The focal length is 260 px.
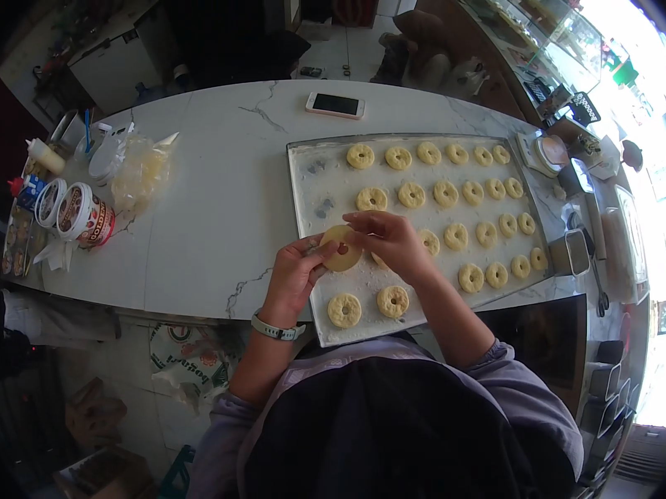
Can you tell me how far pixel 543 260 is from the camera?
0.499 metres

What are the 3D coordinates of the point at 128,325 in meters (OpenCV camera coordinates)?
(-1.238, 0.447, 1.136)

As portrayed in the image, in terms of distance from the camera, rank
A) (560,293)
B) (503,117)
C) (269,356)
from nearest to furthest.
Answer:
(269,356) < (560,293) < (503,117)

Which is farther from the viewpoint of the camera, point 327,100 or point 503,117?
point 503,117

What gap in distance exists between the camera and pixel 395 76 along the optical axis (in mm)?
1460

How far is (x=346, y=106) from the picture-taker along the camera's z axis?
54.9 centimetres

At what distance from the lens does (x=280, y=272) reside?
33.9 cm

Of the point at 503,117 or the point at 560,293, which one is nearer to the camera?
the point at 560,293

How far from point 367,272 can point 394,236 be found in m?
0.162

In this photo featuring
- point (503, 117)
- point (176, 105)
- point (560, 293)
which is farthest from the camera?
point (503, 117)

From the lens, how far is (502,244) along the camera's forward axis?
50.8 centimetres

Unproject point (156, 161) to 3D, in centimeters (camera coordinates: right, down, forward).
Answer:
(-35.7, -18.0, 40.7)

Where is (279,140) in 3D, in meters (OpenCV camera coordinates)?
(-0.118, -0.238, 0.519)

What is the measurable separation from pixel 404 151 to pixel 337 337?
1.362ft

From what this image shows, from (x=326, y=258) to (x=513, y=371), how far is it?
0.290m

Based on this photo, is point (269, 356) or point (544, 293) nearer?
point (269, 356)

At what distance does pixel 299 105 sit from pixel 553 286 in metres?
0.815

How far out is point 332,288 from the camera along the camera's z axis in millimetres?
461

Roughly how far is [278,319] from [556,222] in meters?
0.788

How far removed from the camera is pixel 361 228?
35.6 centimetres

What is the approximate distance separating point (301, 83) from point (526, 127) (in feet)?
2.543

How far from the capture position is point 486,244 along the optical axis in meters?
0.498

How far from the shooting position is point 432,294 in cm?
31.3
